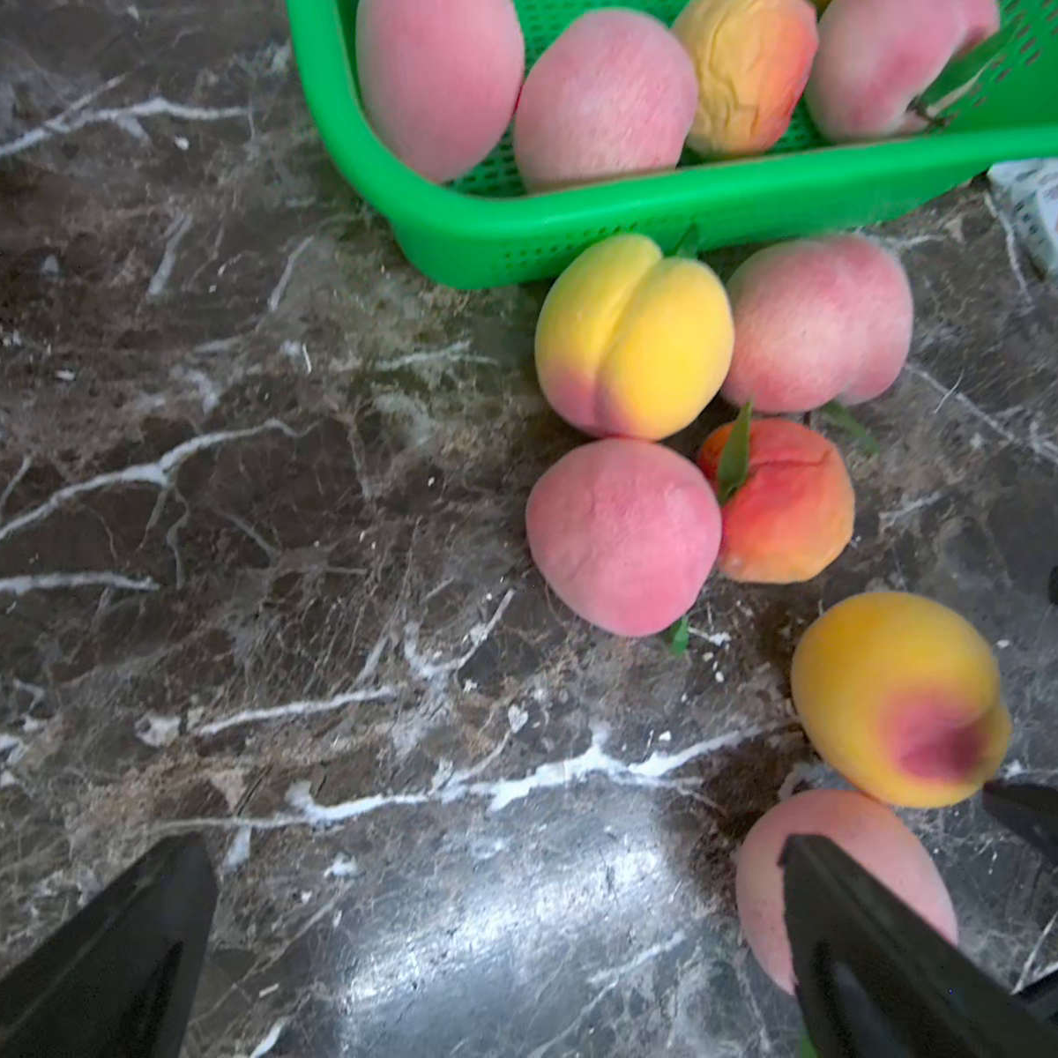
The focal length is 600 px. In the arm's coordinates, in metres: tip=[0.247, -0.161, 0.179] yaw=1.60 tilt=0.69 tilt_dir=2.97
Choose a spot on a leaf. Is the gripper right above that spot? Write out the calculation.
Leaf: pixel (737, 453)
Where the gripper would land: (429, 731)
Offset right in the image ~ 0.123 m
Offset up in the image ~ 0.108 m
Image right, in the arm's axes = (cos(yaw), sin(yaw)) = (cos(1.60), sin(1.60)) = (-0.029, 1.000)
Image up, in the arm's axes = (-sin(yaw), cos(yaw)) = (-1.000, -0.029)
Move = offset right * image right + offset up * image up = 0.123 * (-0.029, 1.000) + 0.108 * (-1.000, -0.029) = (-0.112, 0.120) m
Target = tip + move = (0.247, -0.161) + (-0.112, 0.120) = (0.135, -0.041) m
Distance to move = sqrt((-0.112)**2 + 0.120**2) = 0.164 m
Lined up (within 0.02 m)? 0.164 >= 0.02, so no
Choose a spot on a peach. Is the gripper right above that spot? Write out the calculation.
Peach: pixel (625, 526)
Where the gripper would land: (429, 731)
Offset right in the image ~ 0.067 m
Offset up in the image ~ 0.075 m
Image right, in the arm's axes = (cos(yaw), sin(yaw)) = (cos(1.60), sin(1.60)) = (-0.029, 1.000)
Image up, in the arm's axes = (-sin(yaw), cos(yaw)) = (-1.000, -0.029)
Move = offset right * image right + offset up * image up = 0.067 * (-0.029, 1.000) + 0.075 * (-1.000, -0.029) = (-0.077, 0.065) m
Target = tip + move = (0.247, -0.161) + (-0.077, 0.065) = (0.170, -0.096) m
Distance to move = sqrt((-0.077)**2 + 0.065**2) = 0.101 m
Lined up (within 0.02 m)? 0.101 >= 0.02, so no
